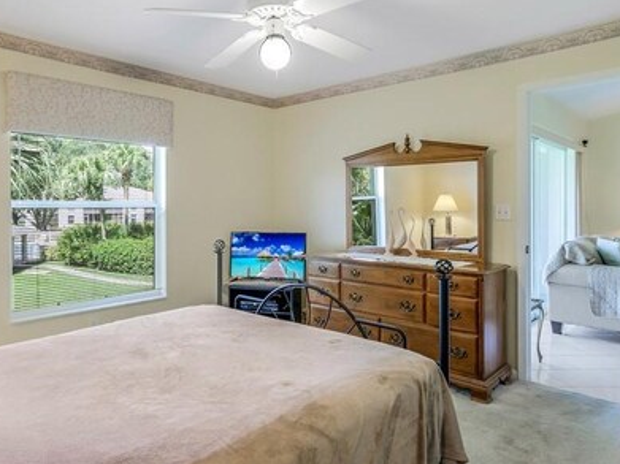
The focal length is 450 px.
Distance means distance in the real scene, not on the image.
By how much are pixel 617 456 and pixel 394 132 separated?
8.90 ft

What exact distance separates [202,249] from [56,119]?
168cm

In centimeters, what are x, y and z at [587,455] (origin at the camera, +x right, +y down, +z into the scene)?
(148, 120, 257)

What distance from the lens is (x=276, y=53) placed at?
2.14 m

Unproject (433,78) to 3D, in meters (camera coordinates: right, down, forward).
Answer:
(1.01, -1.28, 3.77)

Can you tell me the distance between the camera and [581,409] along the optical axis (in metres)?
3.12

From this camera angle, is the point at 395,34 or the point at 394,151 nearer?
the point at 395,34

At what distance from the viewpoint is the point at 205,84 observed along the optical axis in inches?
163

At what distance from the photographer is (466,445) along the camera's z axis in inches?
104

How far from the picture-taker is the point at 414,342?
3.42m

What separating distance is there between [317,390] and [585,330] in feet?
15.7

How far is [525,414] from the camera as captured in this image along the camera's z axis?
119 inches

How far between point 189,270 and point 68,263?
105 centimetres

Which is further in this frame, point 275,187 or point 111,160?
point 275,187

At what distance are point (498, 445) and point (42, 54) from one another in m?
3.88

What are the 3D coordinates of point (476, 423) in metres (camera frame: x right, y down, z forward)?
(1.01, 1.18, 2.88)

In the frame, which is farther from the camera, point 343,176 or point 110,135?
point 343,176

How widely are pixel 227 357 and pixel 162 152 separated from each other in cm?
257

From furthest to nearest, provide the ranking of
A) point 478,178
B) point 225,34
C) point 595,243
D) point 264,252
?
point 595,243, point 264,252, point 478,178, point 225,34

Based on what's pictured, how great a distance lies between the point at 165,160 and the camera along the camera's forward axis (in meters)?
3.91

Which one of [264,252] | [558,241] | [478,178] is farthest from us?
[558,241]

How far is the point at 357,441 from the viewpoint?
147 cm

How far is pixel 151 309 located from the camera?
3847mm
